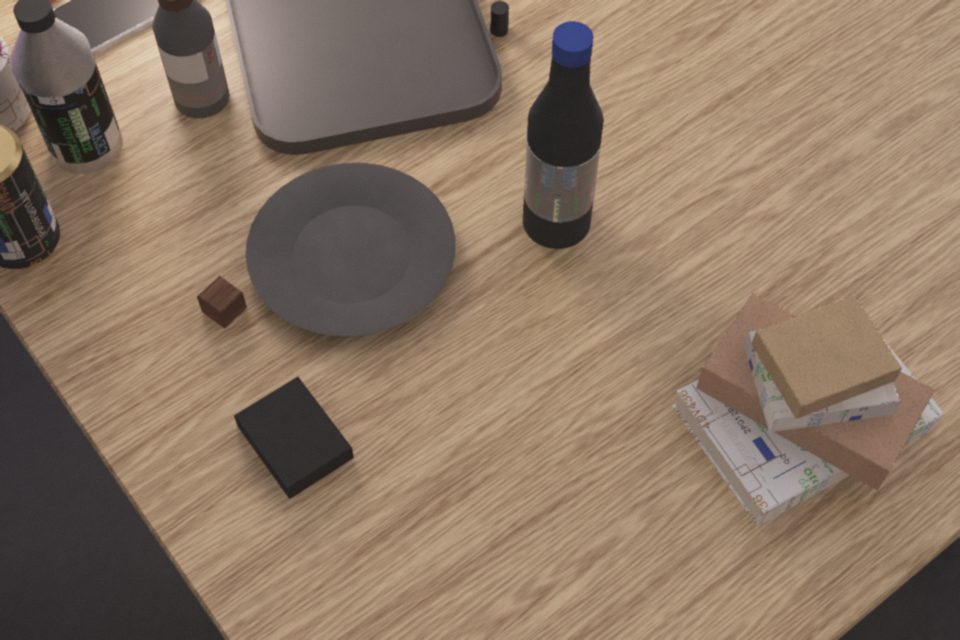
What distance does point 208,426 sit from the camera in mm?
1062

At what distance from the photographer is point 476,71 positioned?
1251mm

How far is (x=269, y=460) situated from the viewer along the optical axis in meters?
1.024

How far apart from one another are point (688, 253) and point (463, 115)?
0.243m

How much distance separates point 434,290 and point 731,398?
261 mm

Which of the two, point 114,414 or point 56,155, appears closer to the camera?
point 114,414

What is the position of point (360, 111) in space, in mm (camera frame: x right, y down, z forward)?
(-110, -192, 1226)

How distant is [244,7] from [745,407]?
0.629 metres

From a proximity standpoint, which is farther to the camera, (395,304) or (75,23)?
(75,23)

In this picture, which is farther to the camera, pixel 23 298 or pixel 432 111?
pixel 432 111

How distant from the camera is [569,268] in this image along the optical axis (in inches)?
44.90

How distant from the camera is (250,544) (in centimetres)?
101.0

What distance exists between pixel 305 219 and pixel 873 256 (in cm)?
49.2

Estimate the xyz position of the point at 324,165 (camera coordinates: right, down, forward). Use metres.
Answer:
(-0.140, -0.139, 1.197)

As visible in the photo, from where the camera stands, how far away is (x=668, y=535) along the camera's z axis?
1.015 meters

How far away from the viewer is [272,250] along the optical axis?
3.728 ft

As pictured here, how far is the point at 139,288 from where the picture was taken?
44.45 inches
